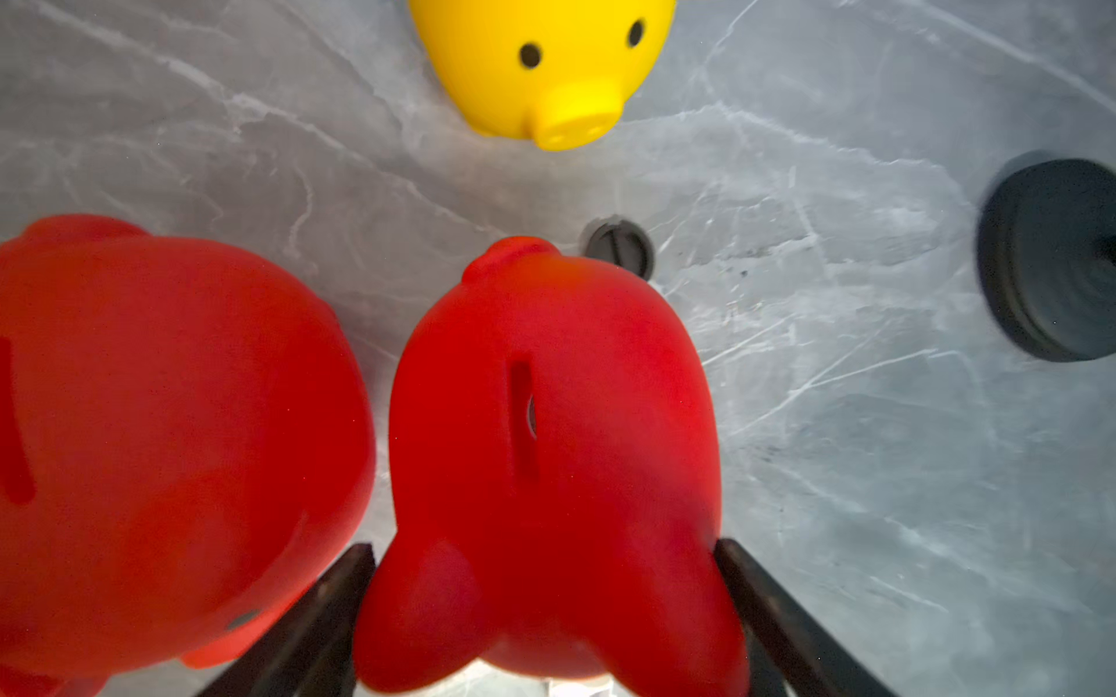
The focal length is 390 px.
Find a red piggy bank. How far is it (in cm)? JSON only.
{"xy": [548, 567], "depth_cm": 8.2}
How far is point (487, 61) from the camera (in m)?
0.13
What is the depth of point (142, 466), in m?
0.08
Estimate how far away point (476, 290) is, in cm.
10.0
